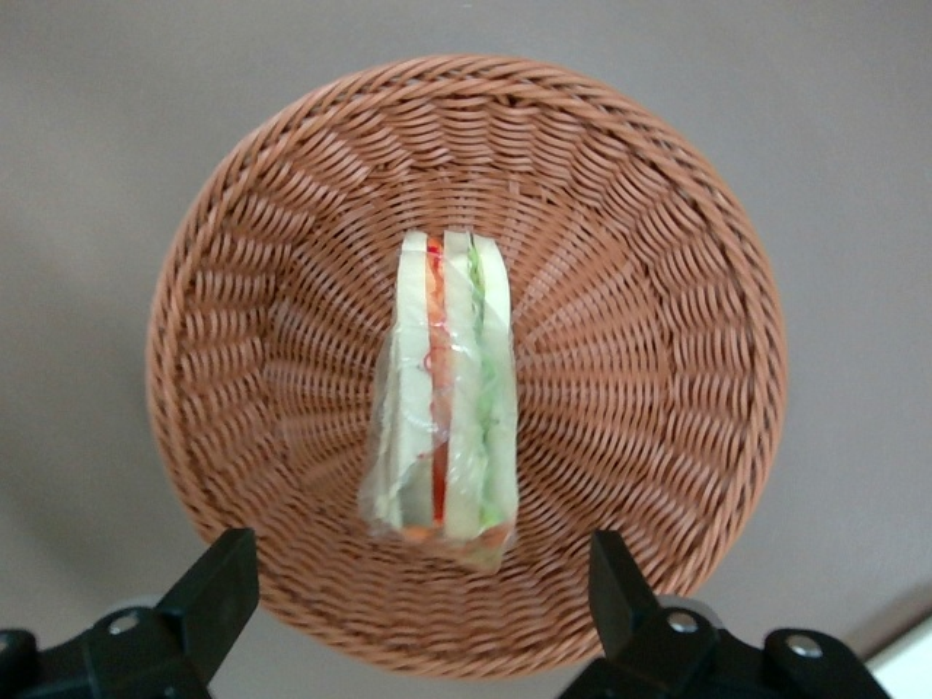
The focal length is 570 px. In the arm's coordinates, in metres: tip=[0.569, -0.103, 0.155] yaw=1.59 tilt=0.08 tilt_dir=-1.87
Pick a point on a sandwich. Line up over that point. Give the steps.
Sandwich: at (444, 409)
Where the gripper would land: (440, 496)
Gap right in the picture ≈ 0.001 m
Gap up in the picture ≈ 0.027 m
Picture right, in the arm's axes = (cos(yaw), sin(yaw)) = (cos(1.59), sin(1.59)) = (-0.019, 1.000)
Picture up, in the arm's axes = (-sin(yaw), cos(yaw)) = (-1.000, -0.019)
Move = gap right × picture right + gap up × picture up = 0.001 × (-0.019, 1.000) + 0.027 × (-1.000, -0.019) = (-0.027, 0.000) m
New position = tip + move = (0.569, -0.103) + (-0.027, 0.000) = (0.542, -0.103) m
Distance to move = √((-0.027)² + 0.000²) = 0.027 m
Lined up already (within 0.02 m)? 0.027 ≥ 0.02, so no
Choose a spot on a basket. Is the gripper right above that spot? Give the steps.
Basket: at (656, 291)
Where the gripper would land: (440, 496)
Gap right in the picture ≈ 0.098 m
Gap up in the picture ≈ 0.067 m
Picture right, in the arm's axes = (cos(yaw), sin(yaw)) = (cos(1.59), sin(1.59)) = (-0.019, 1.000)
Picture up, in the arm's axes = (-sin(yaw), cos(yaw)) = (-1.000, -0.019)
Move = gap right × picture right + gap up × picture up = 0.098 × (-0.019, 1.000) + 0.067 × (-1.000, -0.019) = (-0.069, 0.097) m
New position = tip + move = (0.569, -0.103) + (-0.069, 0.097) = (0.500, -0.006) m
Distance to move = √((-0.069)² + 0.097²) = 0.119 m
Lined up (within 0.02 m)? 0.119 ≥ 0.02, so no
